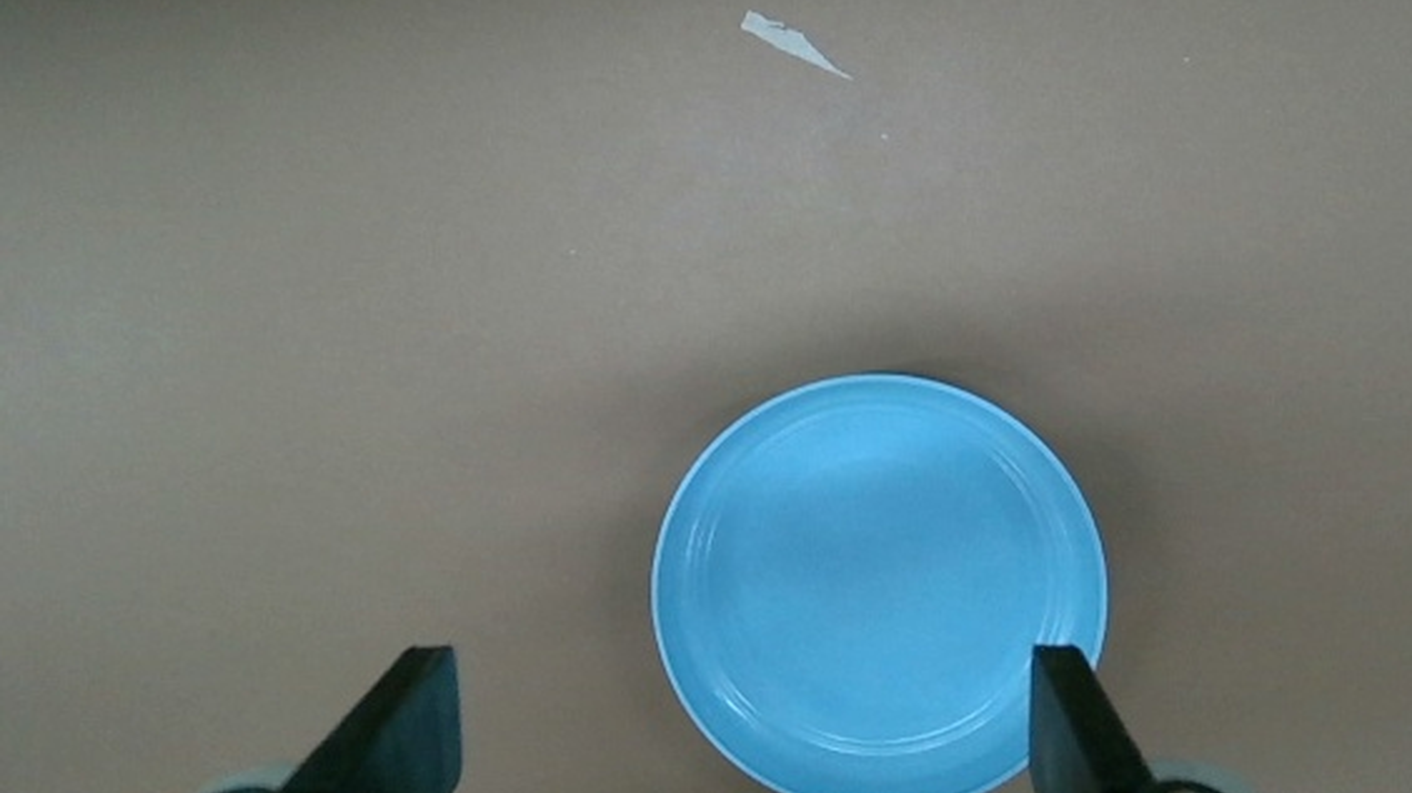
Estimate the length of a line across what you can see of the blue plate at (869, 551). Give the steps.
Real span ≈ 19.6 cm
Opposite edges: (750, 774), (998, 410)
Apparent span = sqrt((998 - 750)^2 + (774 - 410)^2) = 440 px
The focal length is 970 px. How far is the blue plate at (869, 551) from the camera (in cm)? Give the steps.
Distance from the camera = focal length * real span / apparent span = 970 * 19.6 / 440 = 43.2 cm
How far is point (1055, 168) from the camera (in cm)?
43.3
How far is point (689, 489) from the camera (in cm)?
42.4
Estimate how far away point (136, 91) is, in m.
0.444
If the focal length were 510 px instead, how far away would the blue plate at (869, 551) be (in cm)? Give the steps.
Distance from the camera = focal length * real span / apparent span = 510 * 19.6 / 440 = 22.7 cm
